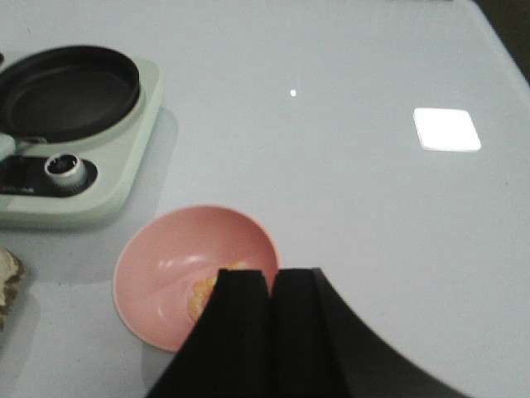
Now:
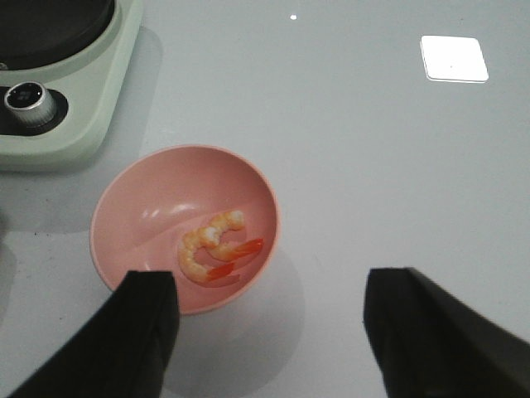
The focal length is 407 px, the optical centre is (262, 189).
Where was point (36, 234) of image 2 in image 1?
[61, 285]
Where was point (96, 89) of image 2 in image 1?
[122, 158]
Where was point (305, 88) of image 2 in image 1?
[302, 156]
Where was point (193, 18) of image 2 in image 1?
[205, 98]
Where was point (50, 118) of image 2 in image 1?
[82, 182]
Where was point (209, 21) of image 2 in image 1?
[219, 100]
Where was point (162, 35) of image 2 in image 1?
[178, 112]
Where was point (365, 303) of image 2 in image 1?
on the gripper
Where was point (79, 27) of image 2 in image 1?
[109, 108]
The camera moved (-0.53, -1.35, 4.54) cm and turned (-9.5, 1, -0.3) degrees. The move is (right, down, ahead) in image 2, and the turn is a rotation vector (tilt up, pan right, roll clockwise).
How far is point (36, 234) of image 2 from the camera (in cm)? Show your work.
Match in image 1: (61, 285)
Lens distortion: small
Without the rotation = (61, 285) rotated by (9.5, -1, 0.3) degrees = (57, 215)
Shift in x = 57 - 36 = 21 px
Pixels from centre = 57 - 262 = -205 px
Depth = (focal length × move right - pixels from centre × move ahead) / shift = (407 × (-0.53) - (-205) × 4.54) / 21 = (-215.71 - (-930.7)) / 21 = 714.99 / 21 = 34.0 cm
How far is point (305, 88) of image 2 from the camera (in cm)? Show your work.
Match in image 1: (302, 156)
Lens distortion: small
Without the rotation = (302, 156) rotated by (9.5, -1, 0.3) degrees = (296, 87)
Shift in x = 296 - 305 = -9 px, too small to triangulate
Depth ≈ 43.9 cm
